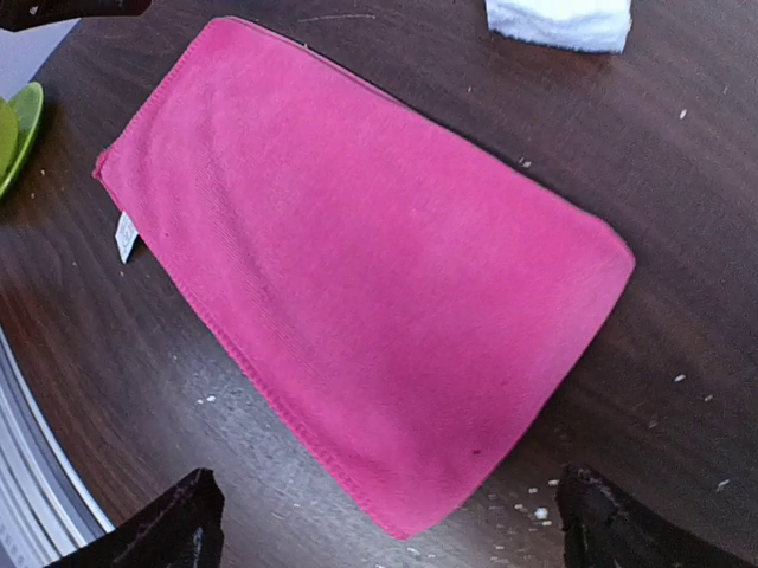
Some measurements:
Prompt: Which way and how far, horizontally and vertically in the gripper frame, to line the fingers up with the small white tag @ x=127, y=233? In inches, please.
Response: 6.4 inches left; 1.1 inches up.

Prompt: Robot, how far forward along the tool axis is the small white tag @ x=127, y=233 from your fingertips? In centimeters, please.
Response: 14.5 centimeters.

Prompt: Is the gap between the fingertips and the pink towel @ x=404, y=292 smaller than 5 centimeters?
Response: No.

